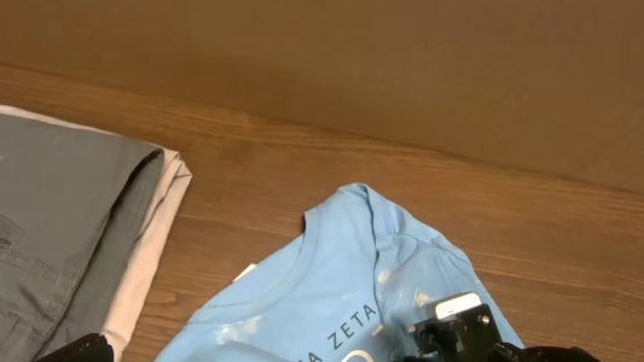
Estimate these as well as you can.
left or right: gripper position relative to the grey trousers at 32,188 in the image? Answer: right
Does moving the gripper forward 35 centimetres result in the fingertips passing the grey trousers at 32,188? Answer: yes
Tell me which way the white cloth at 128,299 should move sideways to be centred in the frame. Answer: right
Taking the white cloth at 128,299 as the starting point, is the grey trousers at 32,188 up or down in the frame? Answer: up
